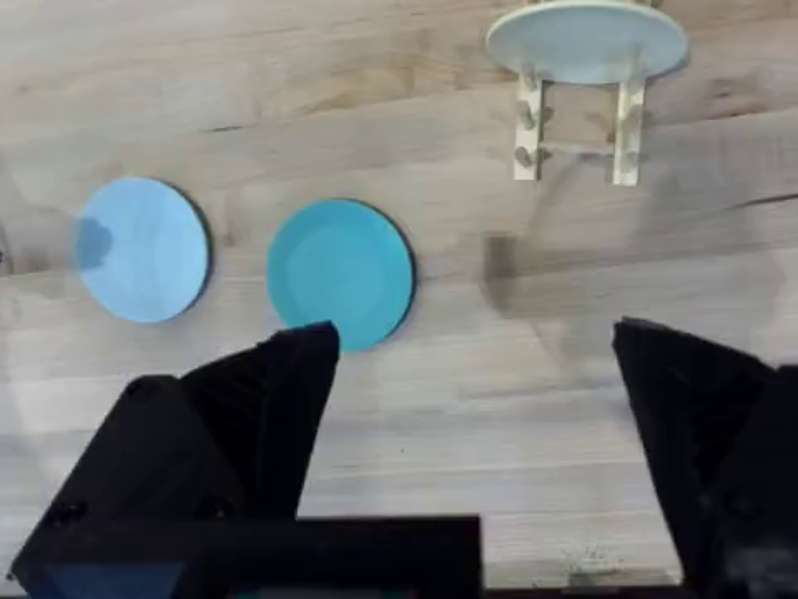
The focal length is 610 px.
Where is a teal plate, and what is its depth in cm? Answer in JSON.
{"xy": [341, 272], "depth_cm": 45.9}
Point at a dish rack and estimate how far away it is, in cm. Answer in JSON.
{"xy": [571, 127], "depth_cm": 42.3}
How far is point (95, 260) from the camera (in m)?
0.495
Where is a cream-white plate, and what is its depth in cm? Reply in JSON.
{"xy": [581, 35], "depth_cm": 33.8}
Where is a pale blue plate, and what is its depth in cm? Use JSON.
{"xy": [143, 248], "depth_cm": 48.7}
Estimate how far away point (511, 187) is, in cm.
43.5
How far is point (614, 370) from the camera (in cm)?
43.8
